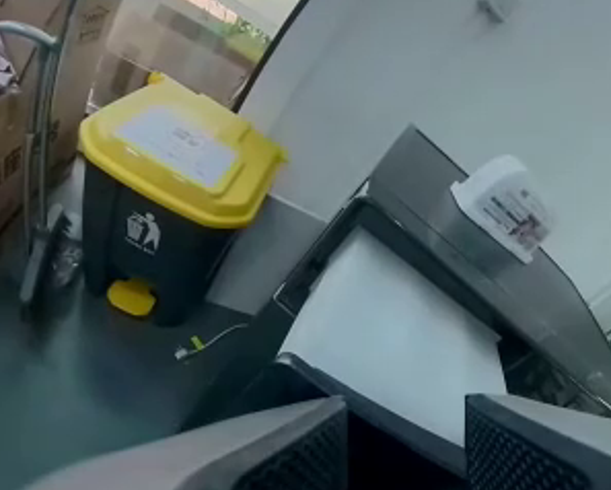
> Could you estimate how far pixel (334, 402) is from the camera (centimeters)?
10.5 cm
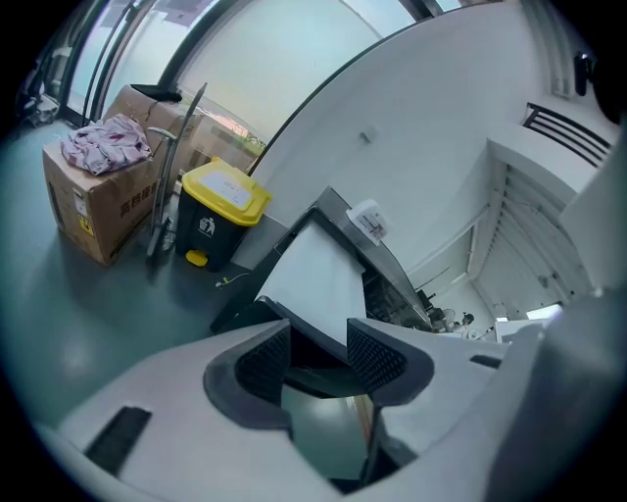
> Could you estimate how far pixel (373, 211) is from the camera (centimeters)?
43.3 cm
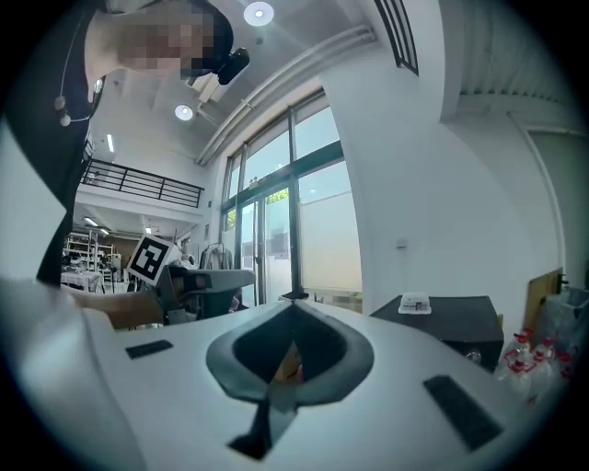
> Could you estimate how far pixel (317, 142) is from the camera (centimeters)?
206.0 cm
